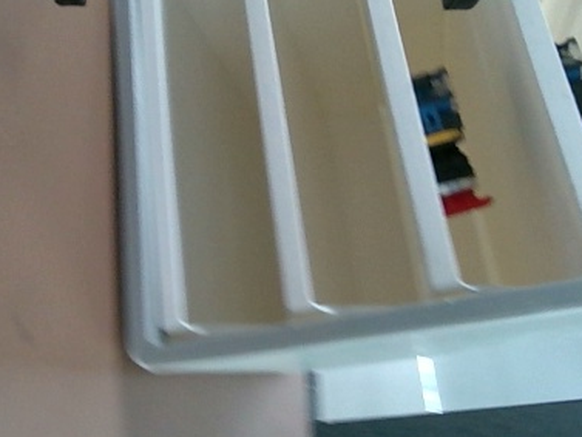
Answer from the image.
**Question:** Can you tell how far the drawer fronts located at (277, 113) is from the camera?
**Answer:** 31.0 cm.

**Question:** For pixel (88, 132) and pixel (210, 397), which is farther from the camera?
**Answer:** Pixel (210, 397).

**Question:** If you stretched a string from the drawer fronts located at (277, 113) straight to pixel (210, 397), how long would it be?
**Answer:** 20.7 cm.

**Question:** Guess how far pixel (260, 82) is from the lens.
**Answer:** 31.7 cm.

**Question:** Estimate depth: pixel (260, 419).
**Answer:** 50.7 cm.

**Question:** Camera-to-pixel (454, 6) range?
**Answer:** 15.2 cm.

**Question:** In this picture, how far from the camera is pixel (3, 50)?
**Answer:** 23.7 cm.

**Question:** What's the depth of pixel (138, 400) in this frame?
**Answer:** 30.6 cm.

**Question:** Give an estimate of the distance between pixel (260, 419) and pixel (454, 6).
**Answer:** 42.3 cm.

